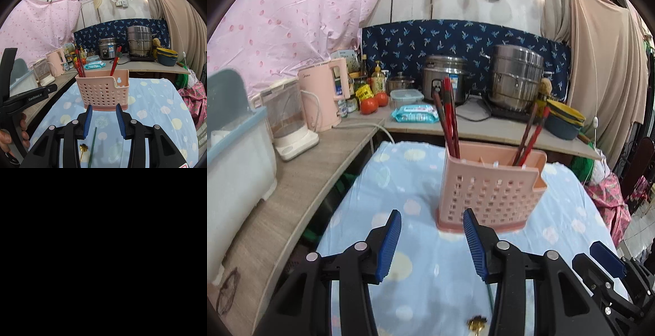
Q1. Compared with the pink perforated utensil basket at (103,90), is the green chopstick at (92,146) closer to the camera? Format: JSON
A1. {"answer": true}

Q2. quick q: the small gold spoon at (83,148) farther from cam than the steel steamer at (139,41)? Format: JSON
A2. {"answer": false}

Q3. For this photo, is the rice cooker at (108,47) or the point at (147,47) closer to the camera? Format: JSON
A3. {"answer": "point at (147,47)"}

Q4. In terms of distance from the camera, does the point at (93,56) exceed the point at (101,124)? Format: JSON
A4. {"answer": true}

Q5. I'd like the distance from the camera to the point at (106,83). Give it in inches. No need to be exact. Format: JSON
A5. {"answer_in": 10}

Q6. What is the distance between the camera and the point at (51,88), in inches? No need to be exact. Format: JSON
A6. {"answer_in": 6}

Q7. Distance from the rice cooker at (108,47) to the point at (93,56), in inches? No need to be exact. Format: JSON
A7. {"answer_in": 8}

